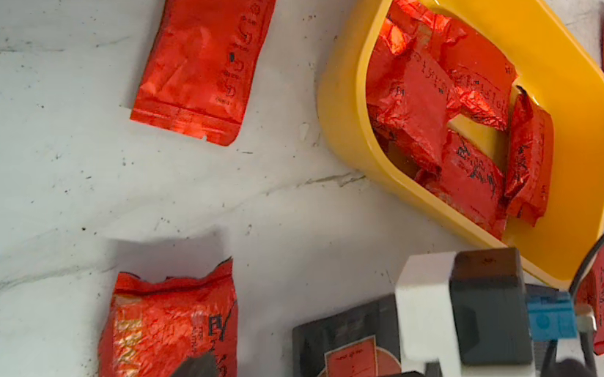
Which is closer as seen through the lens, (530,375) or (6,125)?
(530,375)

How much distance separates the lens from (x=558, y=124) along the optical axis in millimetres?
380

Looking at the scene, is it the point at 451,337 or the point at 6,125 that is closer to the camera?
the point at 451,337

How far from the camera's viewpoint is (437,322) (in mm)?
169

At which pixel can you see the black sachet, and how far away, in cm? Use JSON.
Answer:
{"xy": [342, 352], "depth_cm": 31.8}

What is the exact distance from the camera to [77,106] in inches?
9.73

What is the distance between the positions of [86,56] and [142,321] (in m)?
0.117

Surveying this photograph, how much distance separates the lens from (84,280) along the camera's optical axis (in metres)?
0.255

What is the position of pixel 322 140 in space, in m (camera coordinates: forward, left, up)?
(0.307, -0.014, 0.029)

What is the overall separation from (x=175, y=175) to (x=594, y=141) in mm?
315

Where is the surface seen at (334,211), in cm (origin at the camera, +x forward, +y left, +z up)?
(31.4, -2.2, -1.2)

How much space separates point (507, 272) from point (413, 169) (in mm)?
163

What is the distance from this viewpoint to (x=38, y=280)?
24.6 centimetres

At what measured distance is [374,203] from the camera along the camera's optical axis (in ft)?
1.076

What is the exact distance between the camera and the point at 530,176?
0.345 metres

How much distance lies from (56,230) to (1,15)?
0.300ft

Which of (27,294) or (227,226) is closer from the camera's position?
(27,294)

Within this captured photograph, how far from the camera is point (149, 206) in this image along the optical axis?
0.265m
